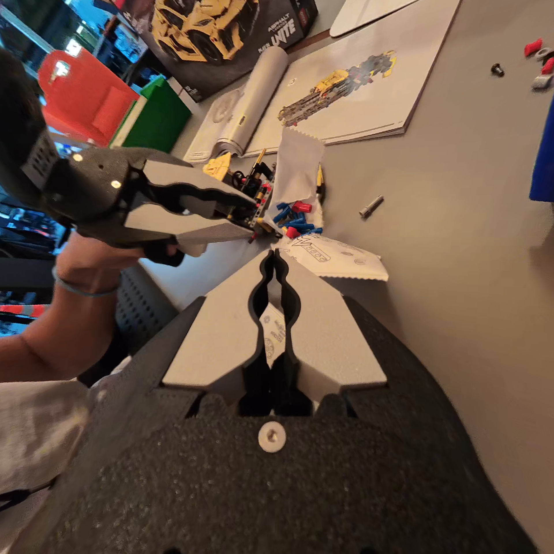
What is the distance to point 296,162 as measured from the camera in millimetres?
191

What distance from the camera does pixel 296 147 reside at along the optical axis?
0.611 ft

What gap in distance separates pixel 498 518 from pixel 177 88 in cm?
120.4

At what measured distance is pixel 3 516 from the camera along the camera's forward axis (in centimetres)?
20.6

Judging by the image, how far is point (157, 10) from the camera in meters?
0.472

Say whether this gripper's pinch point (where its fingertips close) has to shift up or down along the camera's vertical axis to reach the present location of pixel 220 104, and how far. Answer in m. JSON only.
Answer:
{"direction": "up", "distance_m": 0.394}

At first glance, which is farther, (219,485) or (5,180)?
(5,180)

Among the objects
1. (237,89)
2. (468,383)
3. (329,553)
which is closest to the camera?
(329,553)

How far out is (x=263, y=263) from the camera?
12.0 centimetres

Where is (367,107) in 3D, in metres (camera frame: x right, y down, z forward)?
(0.103, -0.193, 0.265)

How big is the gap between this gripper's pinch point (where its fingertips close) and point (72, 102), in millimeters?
1260

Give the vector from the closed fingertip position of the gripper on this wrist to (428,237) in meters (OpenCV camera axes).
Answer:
(0.119, -0.015, 0.028)

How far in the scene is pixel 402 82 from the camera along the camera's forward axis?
24.8 centimetres

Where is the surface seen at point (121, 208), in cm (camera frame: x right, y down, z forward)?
(-12.6, -5.6, 18.9)

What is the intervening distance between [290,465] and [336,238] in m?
0.207

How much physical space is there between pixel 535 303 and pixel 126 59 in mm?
5482

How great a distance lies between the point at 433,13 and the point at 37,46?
286.85 inches

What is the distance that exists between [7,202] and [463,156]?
3.631 metres

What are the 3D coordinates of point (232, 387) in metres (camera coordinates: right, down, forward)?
(-0.013, 0.032, 0.068)

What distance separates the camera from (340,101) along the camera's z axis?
0.297 meters

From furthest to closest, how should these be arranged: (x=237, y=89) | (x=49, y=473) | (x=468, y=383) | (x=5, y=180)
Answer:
(x=237, y=89)
(x=49, y=473)
(x=5, y=180)
(x=468, y=383)

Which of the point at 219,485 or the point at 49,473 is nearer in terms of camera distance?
the point at 219,485

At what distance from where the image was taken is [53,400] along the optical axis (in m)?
0.307

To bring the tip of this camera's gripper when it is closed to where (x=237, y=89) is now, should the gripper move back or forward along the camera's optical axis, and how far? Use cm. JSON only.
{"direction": "forward", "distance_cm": 36.8}

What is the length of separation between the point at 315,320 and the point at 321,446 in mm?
41

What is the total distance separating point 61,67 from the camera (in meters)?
0.881
